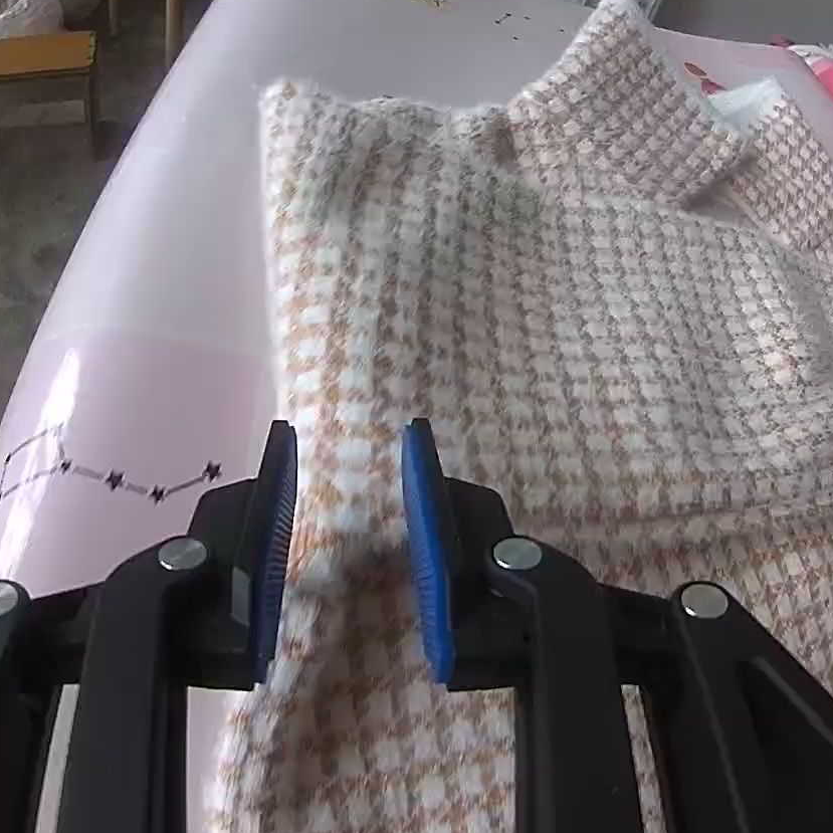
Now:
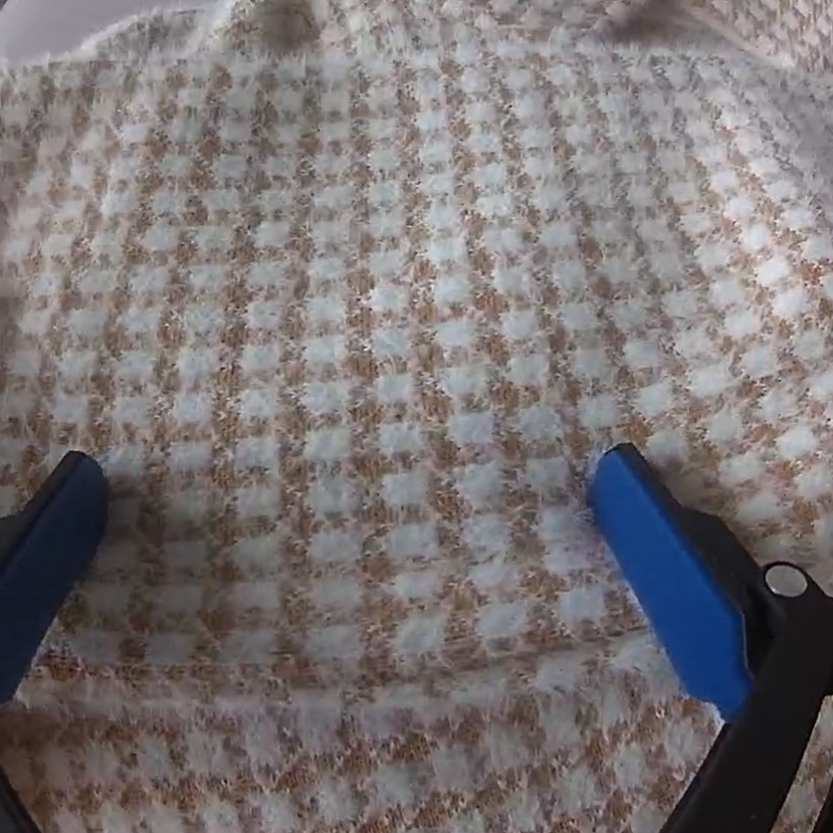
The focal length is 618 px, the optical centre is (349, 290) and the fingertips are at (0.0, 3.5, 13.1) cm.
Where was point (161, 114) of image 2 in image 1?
[461, 185]
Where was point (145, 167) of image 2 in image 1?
[456, 215]
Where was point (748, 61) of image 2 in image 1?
[765, 237]
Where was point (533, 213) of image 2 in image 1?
[658, 305]
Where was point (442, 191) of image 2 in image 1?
[611, 284]
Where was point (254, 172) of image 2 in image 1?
[513, 244]
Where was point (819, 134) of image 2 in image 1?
[801, 290]
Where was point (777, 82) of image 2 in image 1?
[781, 254]
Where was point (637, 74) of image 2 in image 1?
[707, 237]
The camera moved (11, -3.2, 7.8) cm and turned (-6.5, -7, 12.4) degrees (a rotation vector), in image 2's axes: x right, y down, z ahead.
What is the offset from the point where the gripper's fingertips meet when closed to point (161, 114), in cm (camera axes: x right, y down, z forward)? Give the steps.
Match in image 1: (461, 185)
Lens distortion: small
Corrected for the turn = (461, 185) rotated by (6.5, 7, -12.4) degrees = (510, 76)
Parallax in x = 510 - 161 = 349 px
Pixels from centre = 510 - 349 = 161 px
Depth = (focal length * move right - pixels from centre * move ahead) / parallax = (618 * 11 - 161 * 7.8) / 349 = (6798 - 1255.8) / 349 = 5542.2 / 349 = 15.9 cm
Right of the camera ~ -5.2 cm
Down from the camera ~ -4.8 cm
From the fingertips = (right, down, depth) - fingertips = (-5.2, -4.8, 15.9) - (0.0, 3.5, 13.1) = (-5.2, -8.3, 2.8) cm
Between the fingers? no
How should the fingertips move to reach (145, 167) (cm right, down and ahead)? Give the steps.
Match in image 1: (456, 215)
Lens distortion: small
Corrected for the turn = (456, 215) rotated by (6.5, 7, -12.4) degrees = (511, 109)
Parallax in x = 511 - 145 = 366 px
Pixels from centre = 511 - 349 = 162 px
Depth = (focal length * move right - pixels from centre * move ahead) / parallax = (618 * 11 - 162 * 7.8) / 366 = (6798 - 1263.6) / 366 = 5534.4 / 366 = 15.1 cm
Right of the camera ~ -5.3 cm
Down from the camera ~ -3.2 cm
From the fingertips = (right, down, depth) - fingertips = (-5.3, -3.2, 15.1) - (0.0, 3.5, 13.1) = (-5.3, -6.7, 2.0) cm
Between the fingers? no
